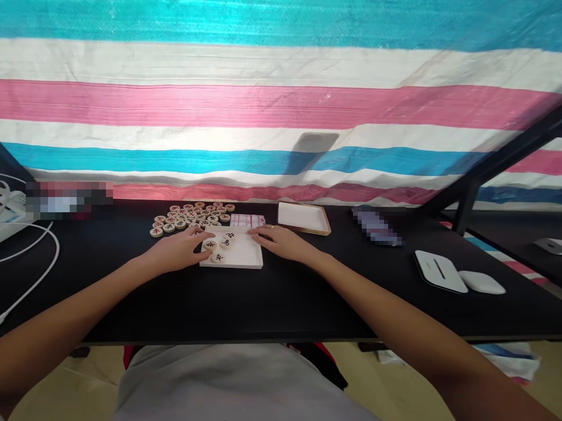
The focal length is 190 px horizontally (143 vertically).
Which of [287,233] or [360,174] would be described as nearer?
[287,233]

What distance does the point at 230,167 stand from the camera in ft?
1.344

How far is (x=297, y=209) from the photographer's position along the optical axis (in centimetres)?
56.1

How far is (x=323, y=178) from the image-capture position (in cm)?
52.1

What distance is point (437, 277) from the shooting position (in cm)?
47.4

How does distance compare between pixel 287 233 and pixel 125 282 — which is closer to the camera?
pixel 125 282

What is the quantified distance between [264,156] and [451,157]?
416mm

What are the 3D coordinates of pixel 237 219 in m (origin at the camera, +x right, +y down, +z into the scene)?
(-0.110, 0.030, 0.460)

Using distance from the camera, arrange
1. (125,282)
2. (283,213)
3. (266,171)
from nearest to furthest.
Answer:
(125,282)
(266,171)
(283,213)

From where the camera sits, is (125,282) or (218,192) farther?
(218,192)

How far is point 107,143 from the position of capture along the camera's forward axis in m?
0.272

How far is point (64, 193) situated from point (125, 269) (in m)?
0.544

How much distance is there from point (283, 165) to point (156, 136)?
263mm

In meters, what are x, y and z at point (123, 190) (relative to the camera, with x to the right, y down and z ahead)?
(-0.415, -0.074, 0.401)

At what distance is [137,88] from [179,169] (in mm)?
191

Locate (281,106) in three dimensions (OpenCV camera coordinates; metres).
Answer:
(-0.002, -0.222, 0.316)

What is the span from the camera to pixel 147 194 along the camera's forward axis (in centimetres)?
42.9

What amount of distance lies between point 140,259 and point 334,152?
1.559ft

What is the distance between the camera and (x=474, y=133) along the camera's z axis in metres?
0.500

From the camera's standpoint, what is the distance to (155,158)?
0.335 m

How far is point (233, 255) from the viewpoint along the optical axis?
35.5 centimetres

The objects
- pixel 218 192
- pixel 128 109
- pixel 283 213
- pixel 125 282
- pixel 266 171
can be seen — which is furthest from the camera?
pixel 283 213

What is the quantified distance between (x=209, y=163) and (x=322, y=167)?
0.883 ft
